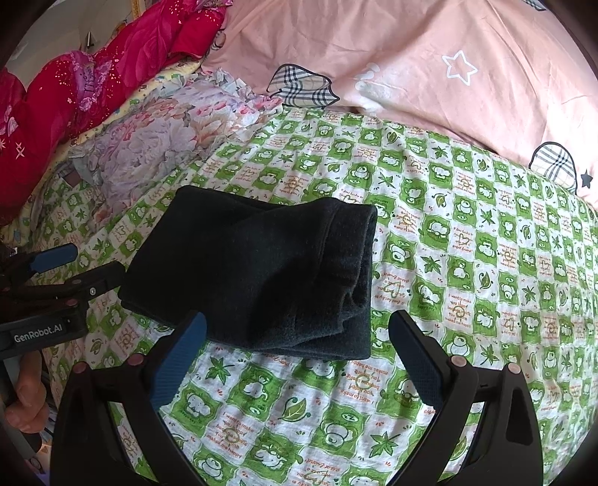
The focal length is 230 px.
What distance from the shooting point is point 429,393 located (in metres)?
0.063

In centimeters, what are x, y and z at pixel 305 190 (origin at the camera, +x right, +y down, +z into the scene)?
(1.2, -7.6, 30.5)

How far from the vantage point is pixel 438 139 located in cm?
29.9

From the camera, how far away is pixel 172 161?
0.360 m

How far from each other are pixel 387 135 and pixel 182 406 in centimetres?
45.0

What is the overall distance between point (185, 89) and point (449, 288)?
0.627 meters

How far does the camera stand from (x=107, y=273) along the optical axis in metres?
0.123

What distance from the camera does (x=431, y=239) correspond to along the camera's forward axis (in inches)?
9.68

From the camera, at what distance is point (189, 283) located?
179 mm

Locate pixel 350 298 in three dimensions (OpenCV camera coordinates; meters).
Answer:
(0.035, 0.033, 0.143)

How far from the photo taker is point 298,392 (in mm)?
166

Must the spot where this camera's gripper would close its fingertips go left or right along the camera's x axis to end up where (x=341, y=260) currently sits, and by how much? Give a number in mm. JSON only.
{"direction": "right", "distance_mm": 32}

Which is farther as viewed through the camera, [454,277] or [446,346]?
[454,277]

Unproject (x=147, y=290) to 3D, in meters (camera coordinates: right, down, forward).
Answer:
(-0.137, 0.040, 0.178)

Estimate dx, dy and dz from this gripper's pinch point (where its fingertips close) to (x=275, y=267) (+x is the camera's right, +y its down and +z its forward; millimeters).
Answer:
(-18, -20, 54)

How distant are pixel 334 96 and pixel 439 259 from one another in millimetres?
330

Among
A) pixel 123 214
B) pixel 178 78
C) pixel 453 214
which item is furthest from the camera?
pixel 178 78

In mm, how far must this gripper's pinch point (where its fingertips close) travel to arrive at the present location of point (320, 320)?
18

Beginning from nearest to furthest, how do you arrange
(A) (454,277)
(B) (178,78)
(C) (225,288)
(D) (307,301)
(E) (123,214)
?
(D) (307,301), (C) (225,288), (A) (454,277), (E) (123,214), (B) (178,78)

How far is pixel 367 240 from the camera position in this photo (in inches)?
7.37

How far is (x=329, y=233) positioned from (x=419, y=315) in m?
0.122

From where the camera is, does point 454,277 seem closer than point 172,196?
Yes

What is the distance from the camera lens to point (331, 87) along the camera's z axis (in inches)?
13.76

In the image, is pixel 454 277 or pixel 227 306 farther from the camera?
pixel 454 277

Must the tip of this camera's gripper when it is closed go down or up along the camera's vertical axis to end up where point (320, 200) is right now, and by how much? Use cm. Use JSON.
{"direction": "up", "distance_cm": 7.5}

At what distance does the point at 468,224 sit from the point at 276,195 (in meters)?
0.266

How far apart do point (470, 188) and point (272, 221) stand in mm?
289
